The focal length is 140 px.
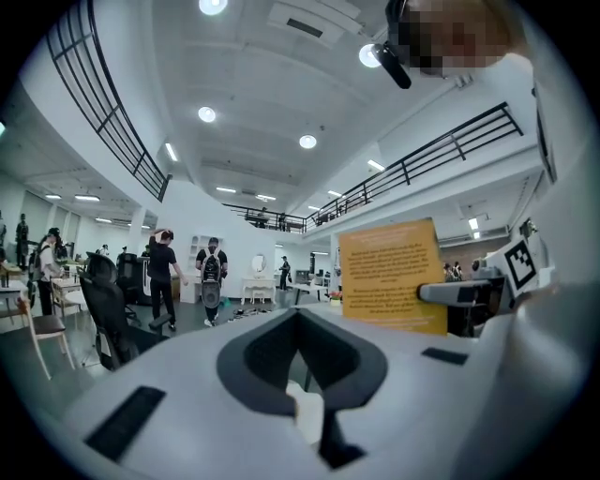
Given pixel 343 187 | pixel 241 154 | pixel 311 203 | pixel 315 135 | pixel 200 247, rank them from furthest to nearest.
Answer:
pixel 311 203, pixel 343 187, pixel 241 154, pixel 315 135, pixel 200 247

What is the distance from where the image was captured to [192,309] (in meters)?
2.602

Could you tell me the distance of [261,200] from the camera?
9235mm

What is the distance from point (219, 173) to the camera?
666.6 cm

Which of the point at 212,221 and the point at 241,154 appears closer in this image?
the point at 212,221

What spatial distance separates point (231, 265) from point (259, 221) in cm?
312.7

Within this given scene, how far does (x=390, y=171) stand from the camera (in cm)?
334.4

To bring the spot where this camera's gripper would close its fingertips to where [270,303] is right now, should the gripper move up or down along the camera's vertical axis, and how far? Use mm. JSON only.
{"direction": "down", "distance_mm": 1927}

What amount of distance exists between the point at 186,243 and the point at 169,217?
99.8cm

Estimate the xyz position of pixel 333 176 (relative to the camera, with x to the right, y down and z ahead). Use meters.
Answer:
(1.440, -2.739, 5.692)

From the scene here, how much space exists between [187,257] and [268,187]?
612.0 cm

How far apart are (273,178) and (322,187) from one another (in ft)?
9.131

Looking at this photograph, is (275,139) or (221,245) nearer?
(221,245)

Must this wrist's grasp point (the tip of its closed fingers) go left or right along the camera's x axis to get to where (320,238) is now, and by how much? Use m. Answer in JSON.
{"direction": "right", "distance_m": 0.832}

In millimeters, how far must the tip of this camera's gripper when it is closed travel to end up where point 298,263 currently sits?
7704

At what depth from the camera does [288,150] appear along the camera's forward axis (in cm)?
542.6

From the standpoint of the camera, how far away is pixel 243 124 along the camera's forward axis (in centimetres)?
410.0

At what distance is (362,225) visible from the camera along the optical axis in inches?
150.53

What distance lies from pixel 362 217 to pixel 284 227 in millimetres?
4043

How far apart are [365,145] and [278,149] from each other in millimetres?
3475

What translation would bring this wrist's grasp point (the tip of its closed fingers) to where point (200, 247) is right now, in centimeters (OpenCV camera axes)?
(-288.4, 16.7, 349.5)

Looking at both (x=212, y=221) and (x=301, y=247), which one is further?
(x=301, y=247)

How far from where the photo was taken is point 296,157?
5765 millimetres

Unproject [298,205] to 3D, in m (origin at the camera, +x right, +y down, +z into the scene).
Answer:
(-0.067, -2.103, 8.433)

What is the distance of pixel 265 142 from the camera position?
5066mm

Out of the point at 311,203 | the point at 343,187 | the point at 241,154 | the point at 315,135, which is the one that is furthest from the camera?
the point at 311,203

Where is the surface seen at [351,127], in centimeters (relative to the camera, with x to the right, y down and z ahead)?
(173.9, -384.6, 388.6)
